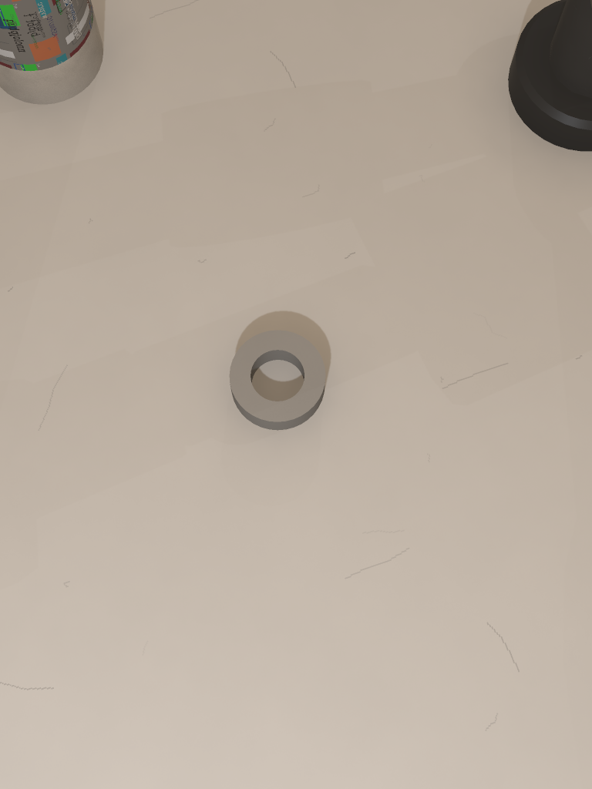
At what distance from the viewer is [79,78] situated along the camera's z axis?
751mm

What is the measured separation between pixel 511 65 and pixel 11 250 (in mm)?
342

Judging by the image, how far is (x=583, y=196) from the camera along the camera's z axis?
743mm

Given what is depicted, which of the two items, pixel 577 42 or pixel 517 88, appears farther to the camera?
pixel 517 88

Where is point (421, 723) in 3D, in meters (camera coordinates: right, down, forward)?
(0.070, 0.184, 0.651)

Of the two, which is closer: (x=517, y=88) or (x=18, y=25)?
(x=18, y=25)

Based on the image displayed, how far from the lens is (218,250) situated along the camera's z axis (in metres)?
0.732

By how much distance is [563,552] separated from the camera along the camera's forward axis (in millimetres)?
678

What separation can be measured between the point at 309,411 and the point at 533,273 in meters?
0.170

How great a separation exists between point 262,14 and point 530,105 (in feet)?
0.629

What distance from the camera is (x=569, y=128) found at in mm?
725

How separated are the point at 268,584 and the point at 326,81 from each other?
0.332m

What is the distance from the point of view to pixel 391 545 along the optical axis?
679 millimetres

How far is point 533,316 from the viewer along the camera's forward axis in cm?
72.0

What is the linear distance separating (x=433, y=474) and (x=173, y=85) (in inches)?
12.12

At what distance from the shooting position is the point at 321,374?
68.9 centimetres

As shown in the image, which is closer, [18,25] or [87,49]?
[18,25]

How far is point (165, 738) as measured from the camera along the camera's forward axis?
2.127ft

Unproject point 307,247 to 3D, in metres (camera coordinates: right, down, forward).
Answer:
(0.007, -0.093, 0.732)

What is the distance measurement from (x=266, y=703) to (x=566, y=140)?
1.293ft

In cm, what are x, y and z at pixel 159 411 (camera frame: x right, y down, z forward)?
(-8.3, 1.0, 70.2)
